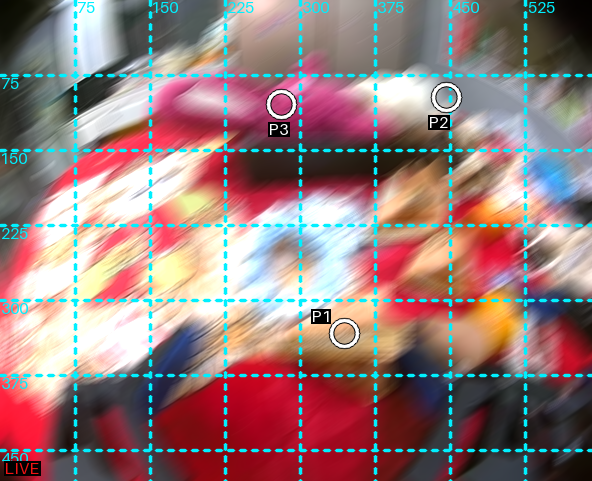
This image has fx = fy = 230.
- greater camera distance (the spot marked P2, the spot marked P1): the spot marked P2
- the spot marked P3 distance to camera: 17 cm
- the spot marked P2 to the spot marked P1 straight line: 122 cm
